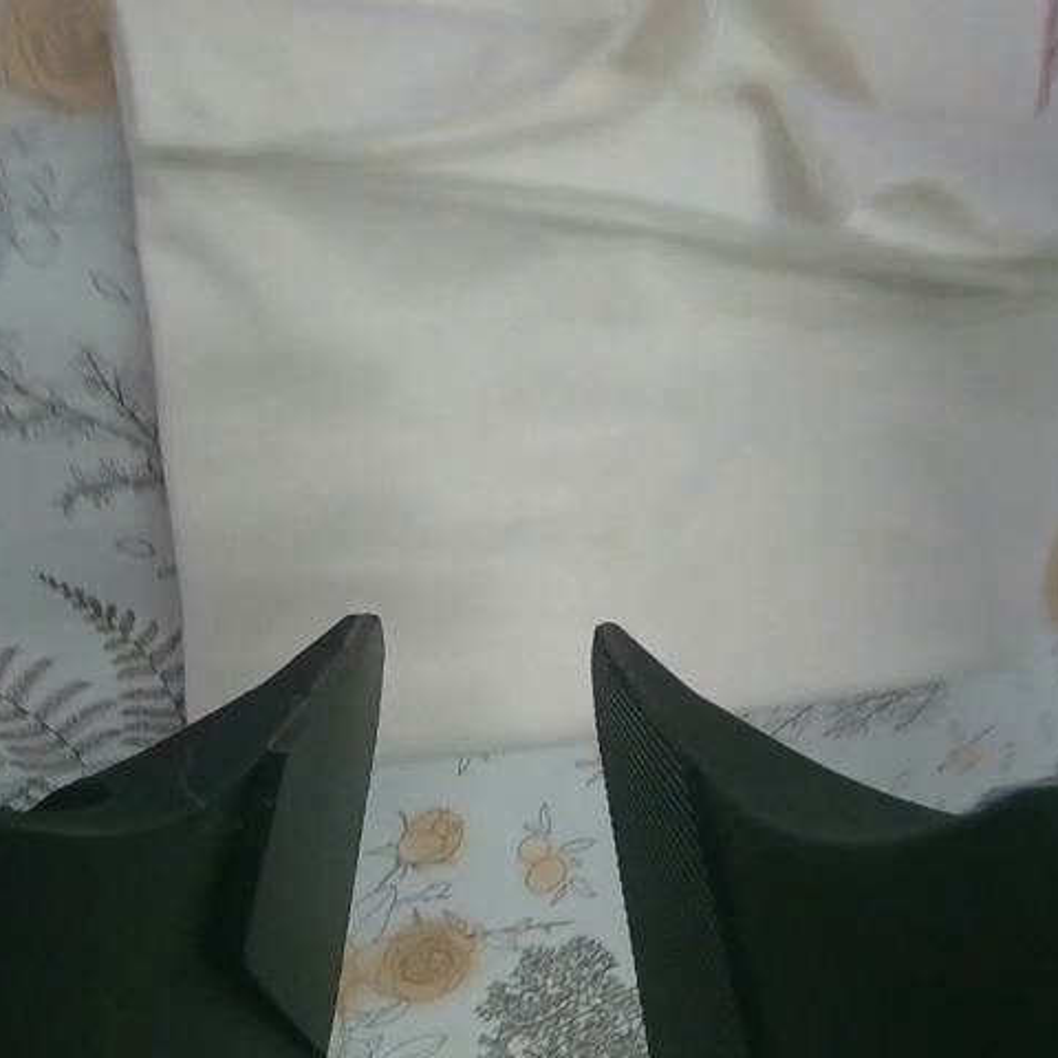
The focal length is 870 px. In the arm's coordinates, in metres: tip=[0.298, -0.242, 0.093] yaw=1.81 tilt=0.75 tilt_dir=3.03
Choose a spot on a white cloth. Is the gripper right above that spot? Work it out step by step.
White cloth: at (576, 314)
Spot straight below the gripper: (402, 566)
Offset right in the image ≈ 0.042 m
Offset up in the image ≈ 0.060 m
Image right, in the arm's axes = (cos(yaw), sin(yaw)) = (cos(1.81), sin(1.81)) = (-0.237, 0.972)
Image up, in the arm's axes = (-sin(yaw), cos(yaw)) = (-0.972, -0.237)
Move = offset right × image right + offset up × image up = 0.042 × (-0.237, 0.972) + 0.060 × (-0.972, -0.237) = (-0.068, 0.027) m
New position = tip + move = (0.298, -0.242) + (-0.068, 0.027) = (0.230, -0.215) m
Length of the move = √((-0.068)² + 0.027²) = 0.073 m
Lined up (within 0.02 m)? 0.073 ≥ 0.02, so no
